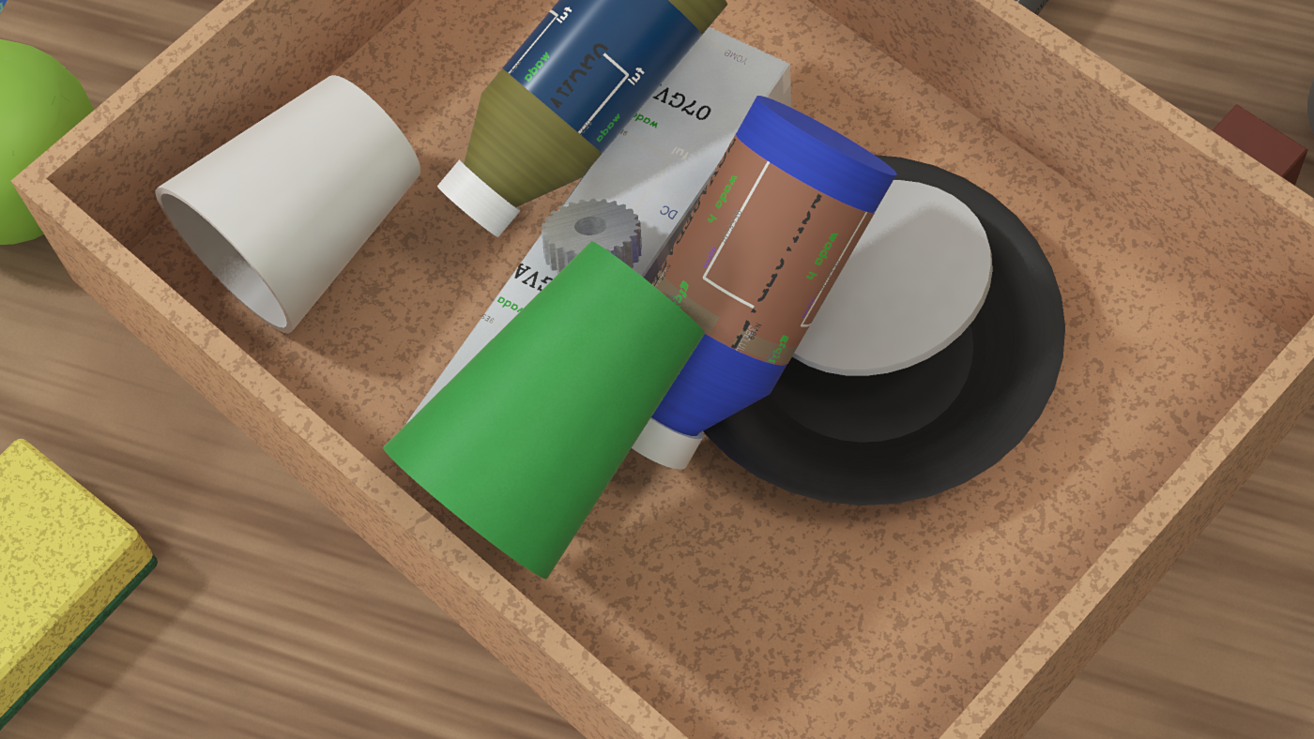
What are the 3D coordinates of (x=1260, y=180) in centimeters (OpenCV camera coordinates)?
(21.3, -6.7, 76.8)

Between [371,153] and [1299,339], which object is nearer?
[1299,339]

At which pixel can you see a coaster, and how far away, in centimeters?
[902,286], 80.6 centimeters

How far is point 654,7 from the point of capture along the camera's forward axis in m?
0.795

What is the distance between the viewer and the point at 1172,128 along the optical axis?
780mm

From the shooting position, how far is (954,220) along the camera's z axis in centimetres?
81.6

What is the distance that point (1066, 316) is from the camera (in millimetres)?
830

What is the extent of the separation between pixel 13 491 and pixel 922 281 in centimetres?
34.3

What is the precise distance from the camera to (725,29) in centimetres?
90.1

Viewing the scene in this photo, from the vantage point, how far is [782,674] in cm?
77.3

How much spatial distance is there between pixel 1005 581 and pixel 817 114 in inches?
8.36

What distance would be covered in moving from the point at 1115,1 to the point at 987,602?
273 mm

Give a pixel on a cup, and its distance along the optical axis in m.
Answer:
(292, 198), 0.801 m

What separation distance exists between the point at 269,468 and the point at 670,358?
19.1 cm

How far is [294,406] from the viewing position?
0.754 meters

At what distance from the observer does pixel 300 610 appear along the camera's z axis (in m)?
0.800

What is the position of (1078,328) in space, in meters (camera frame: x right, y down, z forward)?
(0.160, -0.016, 0.827)
